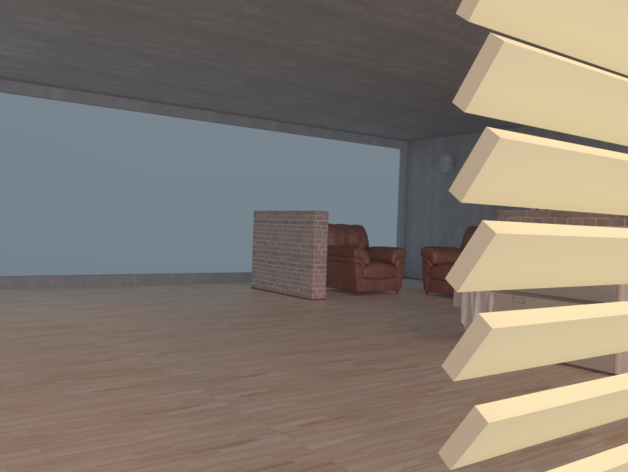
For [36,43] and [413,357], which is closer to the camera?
[413,357]

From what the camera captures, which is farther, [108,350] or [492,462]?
[108,350]

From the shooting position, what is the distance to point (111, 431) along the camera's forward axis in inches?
97.6

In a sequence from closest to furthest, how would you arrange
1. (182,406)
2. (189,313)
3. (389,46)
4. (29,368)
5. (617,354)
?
(182,406), (29,368), (617,354), (389,46), (189,313)

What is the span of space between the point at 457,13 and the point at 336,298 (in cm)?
707

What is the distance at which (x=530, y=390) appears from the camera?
340 cm

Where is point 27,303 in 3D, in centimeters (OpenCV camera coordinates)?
(-286, 67, 605)

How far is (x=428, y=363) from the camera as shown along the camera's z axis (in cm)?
399

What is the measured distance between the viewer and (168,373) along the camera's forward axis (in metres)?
3.47

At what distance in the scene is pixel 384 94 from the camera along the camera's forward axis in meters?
7.30

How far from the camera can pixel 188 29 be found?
5077 mm

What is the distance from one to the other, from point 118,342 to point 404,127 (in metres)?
6.48

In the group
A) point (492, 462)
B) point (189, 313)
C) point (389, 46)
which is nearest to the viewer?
point (492, 462)

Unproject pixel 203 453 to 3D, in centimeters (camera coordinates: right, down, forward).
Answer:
(-41, 81, 228)

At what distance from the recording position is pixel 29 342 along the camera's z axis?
4183 mm

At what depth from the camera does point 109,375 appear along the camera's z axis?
11.0ft

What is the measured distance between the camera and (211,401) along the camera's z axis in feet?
9.69

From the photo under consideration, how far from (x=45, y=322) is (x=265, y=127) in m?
5.13

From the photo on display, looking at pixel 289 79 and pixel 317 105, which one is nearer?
pixel 289 79

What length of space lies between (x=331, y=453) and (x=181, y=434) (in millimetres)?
626

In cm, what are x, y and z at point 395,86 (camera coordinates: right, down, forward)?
(92, -168, 687)

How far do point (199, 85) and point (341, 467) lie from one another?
5.77 meters

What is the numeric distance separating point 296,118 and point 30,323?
5.24 m
